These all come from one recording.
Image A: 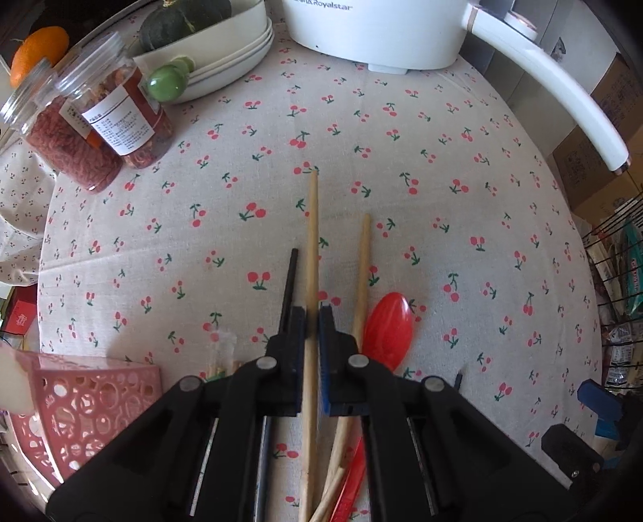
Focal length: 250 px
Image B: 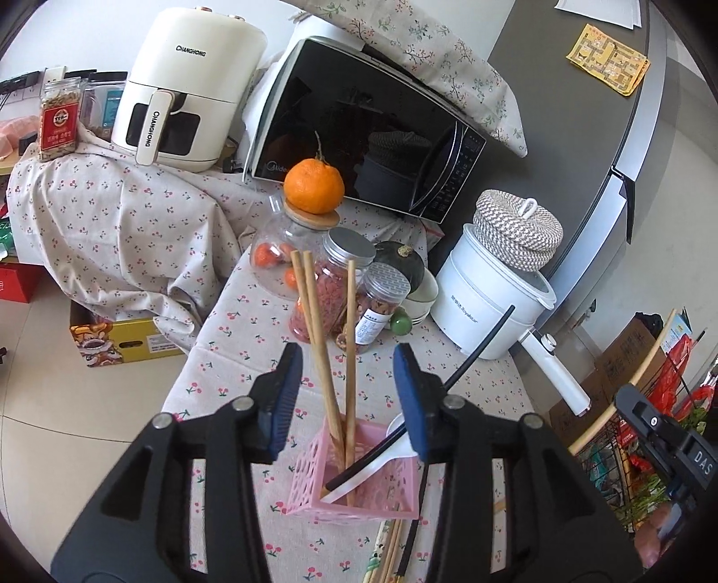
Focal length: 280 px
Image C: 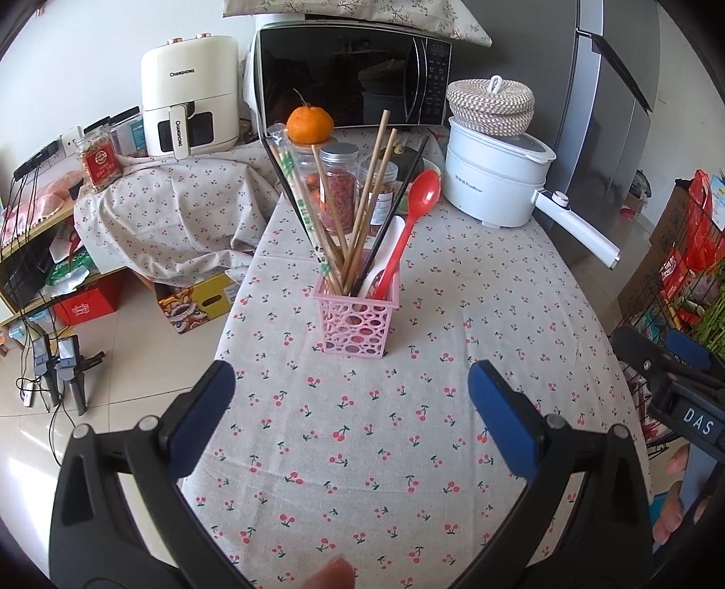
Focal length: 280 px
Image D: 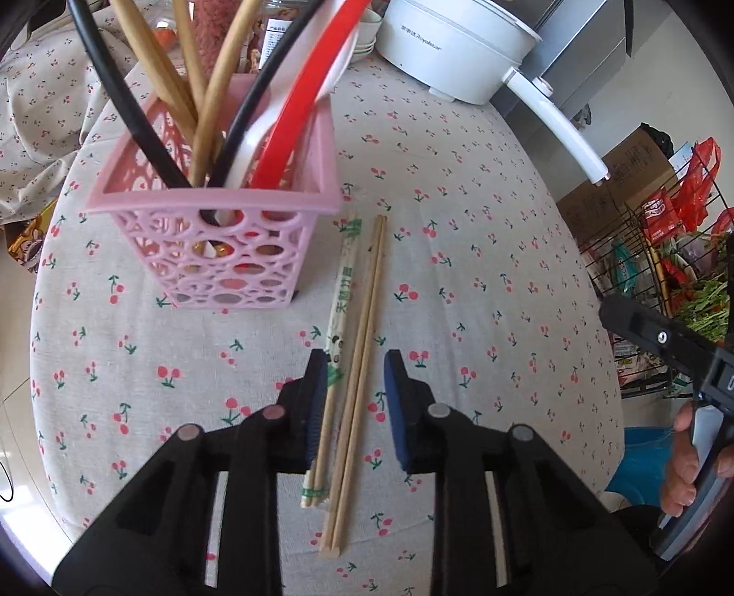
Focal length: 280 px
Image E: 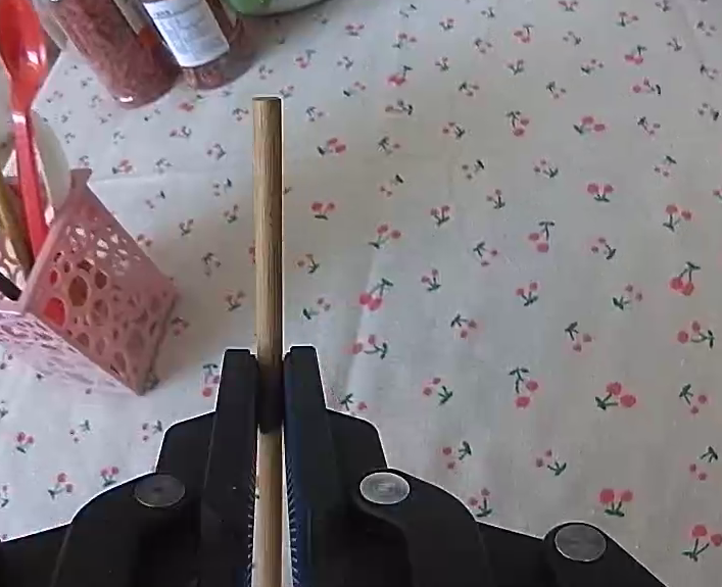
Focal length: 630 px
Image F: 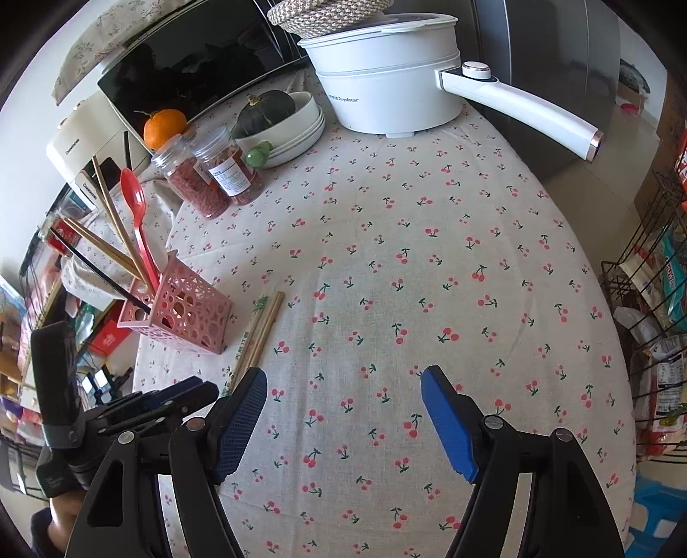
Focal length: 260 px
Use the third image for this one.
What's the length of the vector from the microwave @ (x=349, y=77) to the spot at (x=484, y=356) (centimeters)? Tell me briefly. Estimated: 57.8 cm.
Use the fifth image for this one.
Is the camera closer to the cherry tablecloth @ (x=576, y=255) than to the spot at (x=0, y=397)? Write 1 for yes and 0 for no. 1
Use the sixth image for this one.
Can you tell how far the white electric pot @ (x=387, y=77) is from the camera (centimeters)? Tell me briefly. Somewhere near 23.5 cm.
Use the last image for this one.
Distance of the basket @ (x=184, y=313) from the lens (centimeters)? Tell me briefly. I'd estimate 22.0 cm.
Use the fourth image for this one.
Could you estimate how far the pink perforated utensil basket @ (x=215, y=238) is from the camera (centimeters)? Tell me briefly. 8.5 cm or so.
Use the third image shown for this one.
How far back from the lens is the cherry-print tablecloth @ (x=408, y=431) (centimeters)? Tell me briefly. About 25.1 cm.
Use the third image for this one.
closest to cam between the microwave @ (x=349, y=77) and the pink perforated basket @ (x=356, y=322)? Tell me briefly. That would be the pink perforated basket.
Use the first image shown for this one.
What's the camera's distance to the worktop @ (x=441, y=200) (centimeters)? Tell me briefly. 15.5 cm.
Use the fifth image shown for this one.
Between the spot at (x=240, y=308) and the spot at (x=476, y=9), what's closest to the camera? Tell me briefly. The spot at (x=240, y=308) is closest.
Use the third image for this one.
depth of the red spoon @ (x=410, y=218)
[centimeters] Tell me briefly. That's 25.2 cm.
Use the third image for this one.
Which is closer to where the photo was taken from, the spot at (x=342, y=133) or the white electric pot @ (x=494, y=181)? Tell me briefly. the white electric pot @ (x=494, y=181)
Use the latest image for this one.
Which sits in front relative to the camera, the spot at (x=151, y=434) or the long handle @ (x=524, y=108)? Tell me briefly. That's the spot at (x=151, y=434).
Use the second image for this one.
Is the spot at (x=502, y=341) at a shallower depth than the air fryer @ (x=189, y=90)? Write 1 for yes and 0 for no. 0
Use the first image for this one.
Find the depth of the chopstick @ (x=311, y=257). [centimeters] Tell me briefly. About 14.0 cm from the camera.
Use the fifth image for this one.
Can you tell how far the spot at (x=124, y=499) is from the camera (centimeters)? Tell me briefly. About 7.3 cm from the camera.
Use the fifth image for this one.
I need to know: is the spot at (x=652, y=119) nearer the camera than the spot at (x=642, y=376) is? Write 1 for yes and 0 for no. 0
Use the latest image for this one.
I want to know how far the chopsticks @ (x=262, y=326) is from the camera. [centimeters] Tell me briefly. 25.8 cm from the camera.
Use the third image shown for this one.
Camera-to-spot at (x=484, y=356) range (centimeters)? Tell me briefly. I'd say 31.3 cm.
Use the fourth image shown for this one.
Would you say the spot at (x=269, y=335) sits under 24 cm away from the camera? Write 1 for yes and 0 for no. 1
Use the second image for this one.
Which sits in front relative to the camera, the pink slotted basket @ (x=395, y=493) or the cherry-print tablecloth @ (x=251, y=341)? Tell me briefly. That would be the pink slotted basket.
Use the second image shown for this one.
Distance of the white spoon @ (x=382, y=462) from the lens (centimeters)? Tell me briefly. 17.3 cm.
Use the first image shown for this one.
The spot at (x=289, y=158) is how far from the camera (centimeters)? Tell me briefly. Around 16.8 cm.
